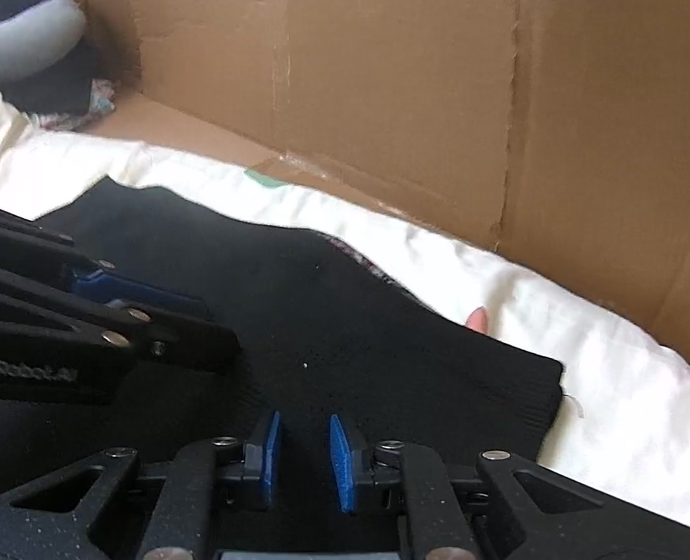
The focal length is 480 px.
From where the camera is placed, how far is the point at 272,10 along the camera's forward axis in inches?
13.58

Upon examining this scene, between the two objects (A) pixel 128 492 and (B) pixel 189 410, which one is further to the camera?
(B) pixel 189 410

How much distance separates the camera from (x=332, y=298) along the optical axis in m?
0.21

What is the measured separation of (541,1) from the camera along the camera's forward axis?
19.4 cm

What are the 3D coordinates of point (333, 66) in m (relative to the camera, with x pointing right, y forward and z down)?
(-0.007, 0.333, -0.157)

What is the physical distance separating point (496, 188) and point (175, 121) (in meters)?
0.37

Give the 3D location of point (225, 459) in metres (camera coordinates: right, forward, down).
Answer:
(-0.023, 0.088, 0.035)

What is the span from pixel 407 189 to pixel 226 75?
224 mm

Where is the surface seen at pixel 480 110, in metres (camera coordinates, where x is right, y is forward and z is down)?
(0.080, 0.265, -0.100)

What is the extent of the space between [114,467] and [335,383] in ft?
0.39

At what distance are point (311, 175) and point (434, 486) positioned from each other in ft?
1.12

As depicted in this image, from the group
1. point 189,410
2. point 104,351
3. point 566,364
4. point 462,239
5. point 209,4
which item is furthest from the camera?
point 209,4

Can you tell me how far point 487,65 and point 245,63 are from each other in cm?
24.2

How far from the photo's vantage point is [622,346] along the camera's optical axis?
0.22 m

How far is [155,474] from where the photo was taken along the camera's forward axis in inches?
3.00

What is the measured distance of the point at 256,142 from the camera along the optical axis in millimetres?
442

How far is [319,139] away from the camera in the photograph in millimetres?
382

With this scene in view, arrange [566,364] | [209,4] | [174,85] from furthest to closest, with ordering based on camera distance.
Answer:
[174,85], [209,4], [566,364]

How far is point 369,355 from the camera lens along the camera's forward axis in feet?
0.65

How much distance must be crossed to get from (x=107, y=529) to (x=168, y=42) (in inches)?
20.99

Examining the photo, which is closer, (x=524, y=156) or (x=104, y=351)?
(x=104, y=351)

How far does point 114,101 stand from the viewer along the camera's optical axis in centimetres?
55.4

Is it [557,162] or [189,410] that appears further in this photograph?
[557,162]
